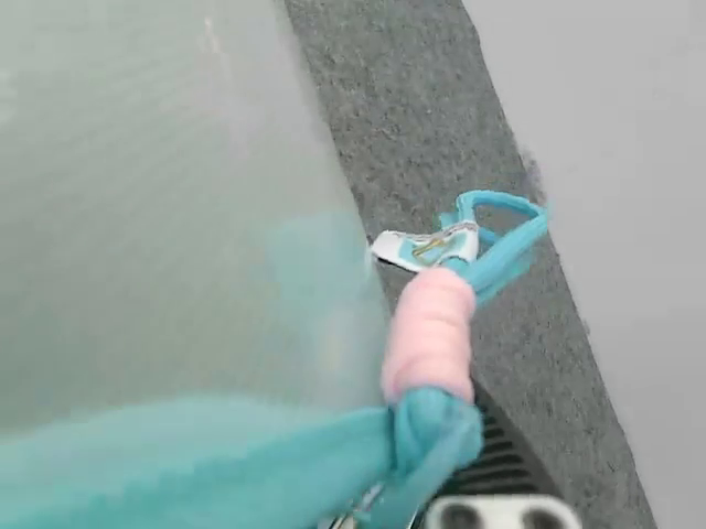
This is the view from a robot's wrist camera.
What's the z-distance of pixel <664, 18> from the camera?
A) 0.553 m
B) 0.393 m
B) 0.393 m

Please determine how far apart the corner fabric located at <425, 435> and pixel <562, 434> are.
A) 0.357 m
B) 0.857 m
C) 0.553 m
A) 0.357 m

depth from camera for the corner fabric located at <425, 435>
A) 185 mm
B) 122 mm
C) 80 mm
C) 80 mm

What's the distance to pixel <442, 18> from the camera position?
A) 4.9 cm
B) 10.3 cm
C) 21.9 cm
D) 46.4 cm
D) 46.4 cm

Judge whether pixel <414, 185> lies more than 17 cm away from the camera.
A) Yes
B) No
A) Yes

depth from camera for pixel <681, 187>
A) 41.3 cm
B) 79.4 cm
A) 41.3 cm

